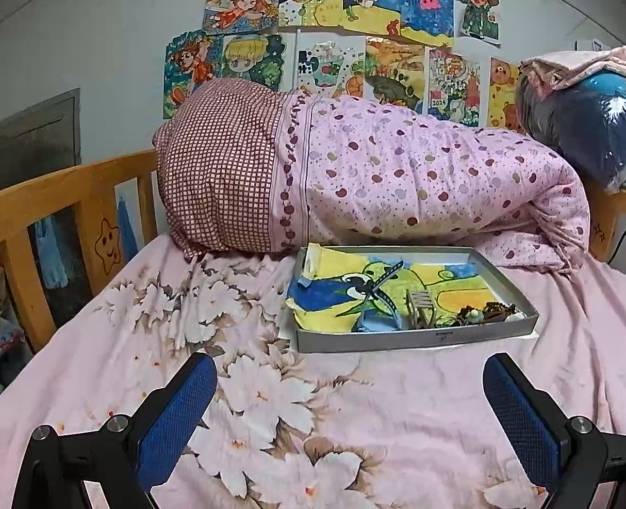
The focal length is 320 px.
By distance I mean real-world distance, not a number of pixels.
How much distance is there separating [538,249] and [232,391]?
2.089ft

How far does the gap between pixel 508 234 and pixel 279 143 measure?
50.9 cm

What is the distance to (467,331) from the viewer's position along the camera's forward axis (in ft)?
1.191

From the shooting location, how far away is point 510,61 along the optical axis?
1.079m

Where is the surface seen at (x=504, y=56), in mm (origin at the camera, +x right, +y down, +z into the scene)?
(862, -953, 1070)

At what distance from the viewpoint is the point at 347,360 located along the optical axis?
1.170 feet

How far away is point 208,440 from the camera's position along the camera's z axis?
242mm

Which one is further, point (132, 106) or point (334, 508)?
point (132, 106)

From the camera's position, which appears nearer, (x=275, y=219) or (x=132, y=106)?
(x=275, y=219)

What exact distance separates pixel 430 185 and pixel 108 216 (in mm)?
601

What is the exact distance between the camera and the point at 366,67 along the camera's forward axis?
3.615 ft

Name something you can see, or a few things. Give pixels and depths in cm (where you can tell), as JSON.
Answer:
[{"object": "shallow grey tray", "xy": [416, 337], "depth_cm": 36.5}, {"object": "dark bead bracelet", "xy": [492, 313]}, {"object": "rolled pink dotted quilt", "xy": [396, 179], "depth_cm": 54.9}, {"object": "blue strap", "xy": [391, 302]}]

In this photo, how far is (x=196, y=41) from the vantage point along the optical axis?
1012mm

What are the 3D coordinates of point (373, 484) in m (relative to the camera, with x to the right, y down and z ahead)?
(0.043, 0.181, 0.199)

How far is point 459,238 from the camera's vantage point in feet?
1.986

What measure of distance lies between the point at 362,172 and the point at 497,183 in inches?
10.07

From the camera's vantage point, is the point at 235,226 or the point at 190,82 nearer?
the point at 235,226

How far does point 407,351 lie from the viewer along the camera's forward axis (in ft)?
1.214
